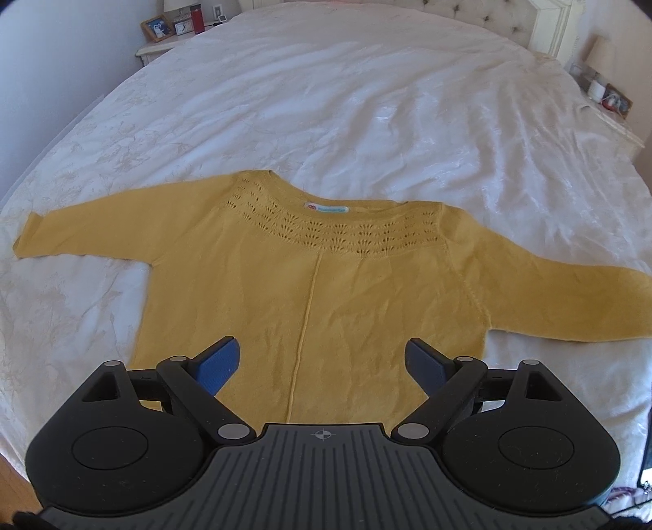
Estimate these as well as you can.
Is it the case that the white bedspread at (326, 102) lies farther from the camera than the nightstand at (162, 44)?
No
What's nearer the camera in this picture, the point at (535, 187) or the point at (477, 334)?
The point at (477, 334)
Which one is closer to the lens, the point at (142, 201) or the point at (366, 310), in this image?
The point at (366, 310)
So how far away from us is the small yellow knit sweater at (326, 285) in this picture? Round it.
~36 centimeters
